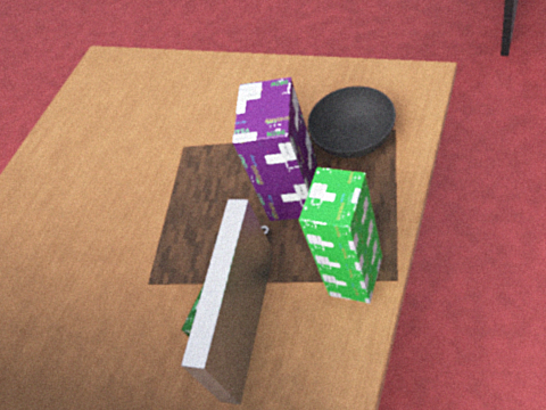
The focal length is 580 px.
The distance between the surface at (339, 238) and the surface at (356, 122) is 414 mm.
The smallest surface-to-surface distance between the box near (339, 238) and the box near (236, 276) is 106 mm.
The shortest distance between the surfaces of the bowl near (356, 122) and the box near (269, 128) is 7 mm.
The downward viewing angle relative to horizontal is 52°.
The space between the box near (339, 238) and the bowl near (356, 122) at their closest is 161 mm.
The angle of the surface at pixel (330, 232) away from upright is 0°.
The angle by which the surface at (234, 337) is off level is 90°.
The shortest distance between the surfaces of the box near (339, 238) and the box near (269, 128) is 82 mm.
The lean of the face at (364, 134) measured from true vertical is 90°.
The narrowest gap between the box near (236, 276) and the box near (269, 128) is 62 mm.
